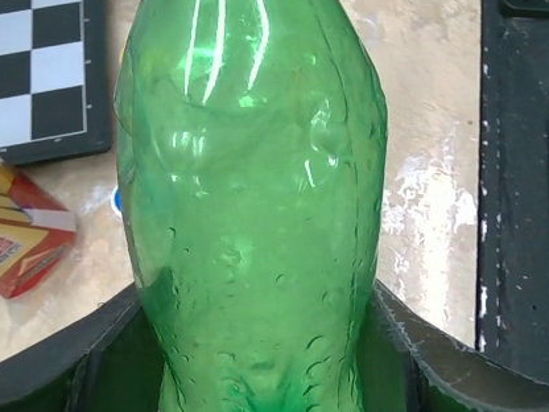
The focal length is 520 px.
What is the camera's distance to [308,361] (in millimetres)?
102

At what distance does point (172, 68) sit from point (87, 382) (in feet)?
0.17

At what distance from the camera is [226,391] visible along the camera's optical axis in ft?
0.34

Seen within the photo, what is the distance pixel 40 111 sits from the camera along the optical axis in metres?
0.34

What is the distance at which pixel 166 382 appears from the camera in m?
0.12

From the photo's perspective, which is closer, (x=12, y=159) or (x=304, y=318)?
(x=304, y=318)

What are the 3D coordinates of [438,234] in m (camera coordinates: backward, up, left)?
(-0.308, -0.017, -0.099)

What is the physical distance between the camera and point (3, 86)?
1.128 ft

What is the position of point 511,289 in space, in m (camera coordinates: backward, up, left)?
(-0.290, -0.048, -0.136)

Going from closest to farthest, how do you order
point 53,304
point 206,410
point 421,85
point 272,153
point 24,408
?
point 24,408 < point 272,153 < point 206,410 < point 53,304 < point 421,85

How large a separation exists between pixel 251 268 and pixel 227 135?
2.4 cm

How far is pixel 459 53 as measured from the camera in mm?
351

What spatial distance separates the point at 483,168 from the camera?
31.8 centimetres

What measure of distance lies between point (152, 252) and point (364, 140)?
4.5cm

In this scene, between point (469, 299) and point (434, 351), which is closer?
point (434, 351)

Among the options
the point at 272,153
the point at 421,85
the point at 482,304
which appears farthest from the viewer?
the point at 421,85

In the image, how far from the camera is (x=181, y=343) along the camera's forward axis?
10.2 cm

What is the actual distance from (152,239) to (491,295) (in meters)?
0.25

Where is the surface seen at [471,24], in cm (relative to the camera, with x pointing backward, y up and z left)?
(-35.8, 12.9, -14.0)

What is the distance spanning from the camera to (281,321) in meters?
0.10

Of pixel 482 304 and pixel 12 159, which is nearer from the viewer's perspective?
pixel 482 304

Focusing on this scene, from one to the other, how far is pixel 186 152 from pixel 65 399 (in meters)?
0.04
